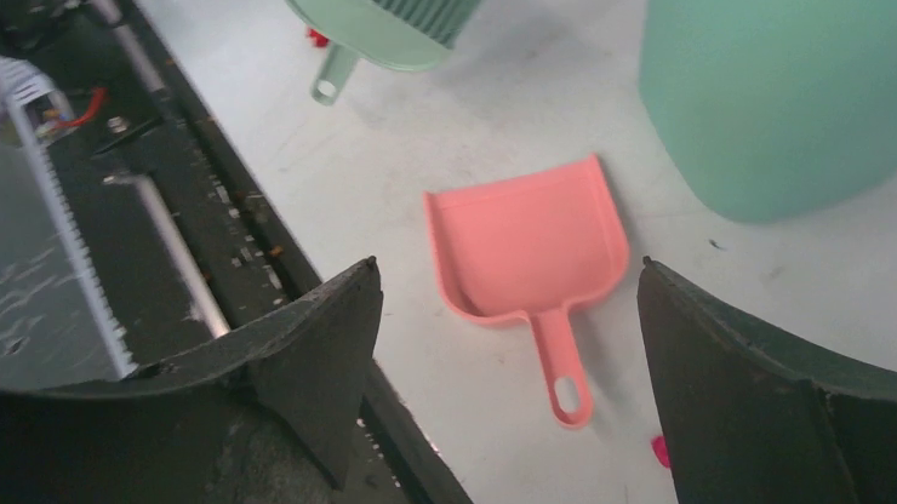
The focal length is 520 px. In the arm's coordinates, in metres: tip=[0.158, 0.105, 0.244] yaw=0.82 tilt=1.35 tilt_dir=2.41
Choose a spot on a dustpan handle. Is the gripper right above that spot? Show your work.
Dustpan handle: at (559, 377)
Spot straight below the gripper: (541, 387)
Error right in the picture ≈ 0.013 m
Error up in the picture ≈ 0.002 m
Picture right, in the arm's axes = (cos(yaw), sin(yaw)) = (cos(0.82), sin(0.82)) = (0.682, 0.731)
Picture up, in the arm's axes = (-sin(yaw), cos(yaw)) = (-0.731, 0.682)
Move = error right × picture right + error up × picture up = 0.013 × (0.682, 0.731) + 0.002 × (-0.731, 0.682) = (0.007, 0.011) m
New position = tip + move = (0.158, 0.105) + (0.007, 0.011) = (0.165, 0.116) m
Length of the move = √(0.007² + 0.011²) = 0.013 m
Lined up (within 0.02 m)? 0.013 < 0.02, so yes
